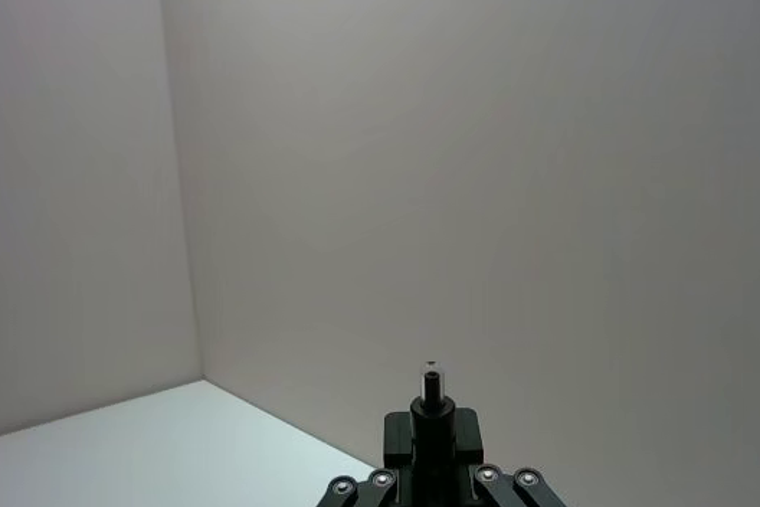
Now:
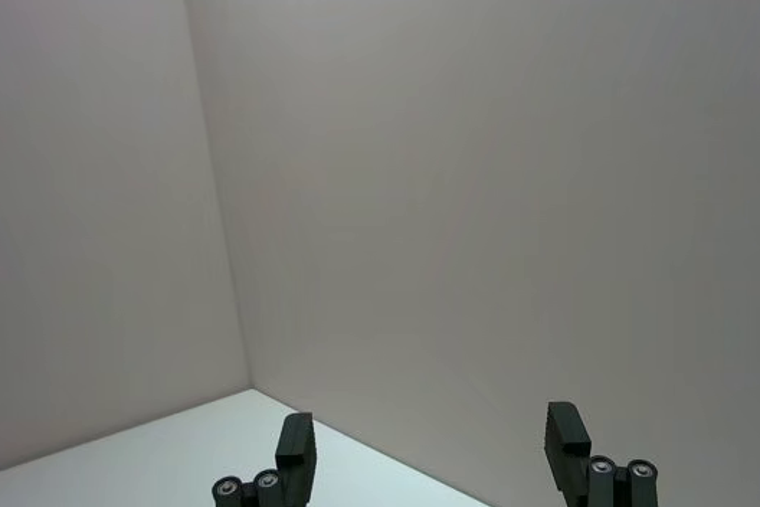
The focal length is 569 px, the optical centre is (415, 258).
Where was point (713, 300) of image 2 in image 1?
[613, 323]
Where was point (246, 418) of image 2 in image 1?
[203, 408]
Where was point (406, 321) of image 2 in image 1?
[358, 325]
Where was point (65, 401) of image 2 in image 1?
[20, 384]
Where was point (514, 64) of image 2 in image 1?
[466, 110]
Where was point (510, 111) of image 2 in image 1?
[460, 150]
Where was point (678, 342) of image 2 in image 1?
[585, 356]
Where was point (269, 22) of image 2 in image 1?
[246, 39]
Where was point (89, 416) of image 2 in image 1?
[43, 400]
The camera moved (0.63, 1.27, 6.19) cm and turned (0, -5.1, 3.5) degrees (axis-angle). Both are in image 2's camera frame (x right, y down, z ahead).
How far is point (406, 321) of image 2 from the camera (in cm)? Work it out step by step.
Same point in image 1: (358, 325)
Lens distortion: small
Corrected for the turn = (358, 325) rotated by (0, 5.1, -3.5) degrees = (413, 326)
Parallax in x = 413 - 406 = 7 px, too small to triangulate
Estimated depth ≈ 55.8 cm
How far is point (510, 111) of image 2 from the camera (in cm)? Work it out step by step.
Same point in image 1: (460, 150)
Lens distortion: small
Corrected for the turn = (460, 150) rotated by (0, 5.1, -3.5) degrees = (505, 145)
Parallax in y = 145 - 111 = 34 px
Pixels from centre = 145 - 258 = -113 px
Depth = (focal length * move down - pixels from centre * move ahead) / parallax = (569 * 1.27 - (-113) * 6.19) / 34 = (722.63 - (-699.47)) / 34 = 1422.1 / 34 = 41.8 cm
